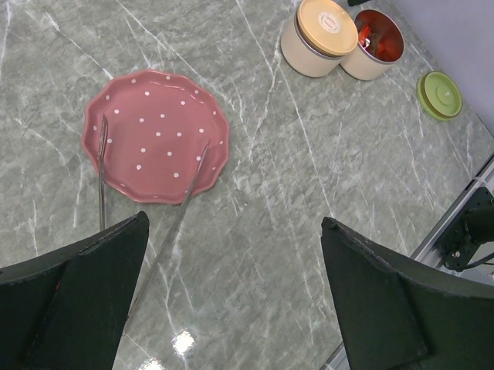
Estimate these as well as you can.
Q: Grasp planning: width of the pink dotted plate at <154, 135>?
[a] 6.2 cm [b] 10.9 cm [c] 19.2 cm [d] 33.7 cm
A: c
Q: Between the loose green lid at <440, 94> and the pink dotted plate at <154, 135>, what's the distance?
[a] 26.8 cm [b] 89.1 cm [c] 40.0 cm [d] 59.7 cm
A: d
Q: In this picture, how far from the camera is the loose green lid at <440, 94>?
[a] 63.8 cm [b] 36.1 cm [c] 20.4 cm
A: a
